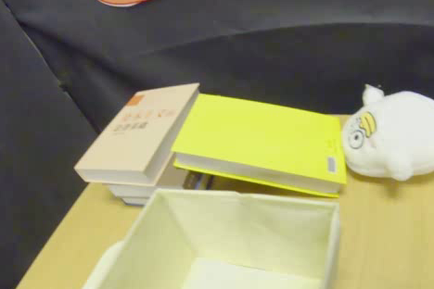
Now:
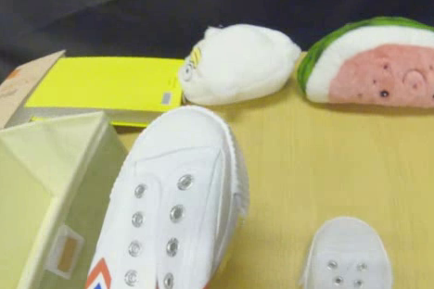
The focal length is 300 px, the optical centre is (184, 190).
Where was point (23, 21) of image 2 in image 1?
[145, 41]
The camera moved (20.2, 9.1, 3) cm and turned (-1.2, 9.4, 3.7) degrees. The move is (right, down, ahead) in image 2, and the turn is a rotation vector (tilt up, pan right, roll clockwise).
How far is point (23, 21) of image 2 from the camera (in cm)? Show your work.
Same point in image 1: (145, 41)
Lens distortion: too large to triangulate
Estimated depth ≈ 58.0 cm
